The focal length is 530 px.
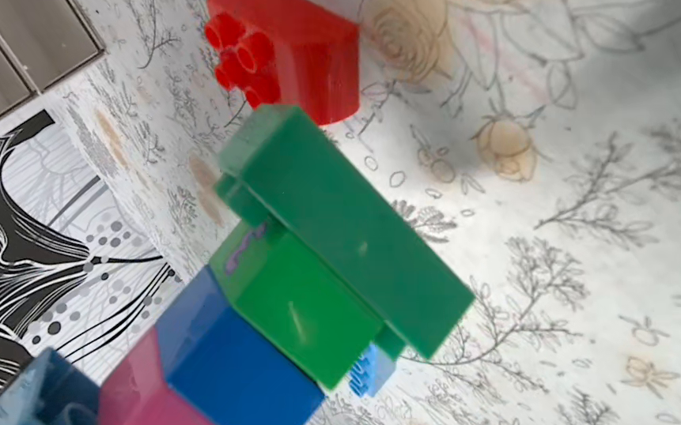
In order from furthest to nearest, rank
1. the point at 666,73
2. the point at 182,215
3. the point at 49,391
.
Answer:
the point at 182,215 → the point at 49,391 → the point at 666,73

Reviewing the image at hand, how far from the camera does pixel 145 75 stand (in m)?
0.303

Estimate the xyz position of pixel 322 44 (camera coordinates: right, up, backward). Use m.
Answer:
(-0.006, 0.044, -0.147)

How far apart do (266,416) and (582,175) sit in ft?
0.288

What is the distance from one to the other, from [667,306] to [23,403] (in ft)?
0.495

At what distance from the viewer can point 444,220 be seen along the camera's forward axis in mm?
180

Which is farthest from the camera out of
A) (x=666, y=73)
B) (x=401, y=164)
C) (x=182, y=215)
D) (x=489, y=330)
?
(x=182, y=215)

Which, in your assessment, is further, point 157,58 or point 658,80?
point 157,58

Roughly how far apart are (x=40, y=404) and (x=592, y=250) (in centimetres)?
14.0

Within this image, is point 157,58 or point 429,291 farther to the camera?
point 157,58

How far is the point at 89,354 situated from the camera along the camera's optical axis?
2.154ft

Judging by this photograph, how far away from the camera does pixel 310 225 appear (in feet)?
0.373

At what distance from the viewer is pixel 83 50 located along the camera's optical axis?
1.034 ft

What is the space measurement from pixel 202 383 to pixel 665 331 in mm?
113

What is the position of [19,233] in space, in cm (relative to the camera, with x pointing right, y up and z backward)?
(-42.5, -2.5, -66.4)

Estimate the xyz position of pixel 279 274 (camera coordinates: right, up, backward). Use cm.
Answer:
(-1.4, -1.2, -11.3)

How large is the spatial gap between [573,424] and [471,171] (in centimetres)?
10.2

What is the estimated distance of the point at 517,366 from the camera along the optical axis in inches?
8.10

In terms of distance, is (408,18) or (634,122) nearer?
(634,122)

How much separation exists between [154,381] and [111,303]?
2.072ft

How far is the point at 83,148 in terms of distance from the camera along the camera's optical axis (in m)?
0.608

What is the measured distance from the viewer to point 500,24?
4.66 inches

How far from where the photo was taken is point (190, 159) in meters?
0.335
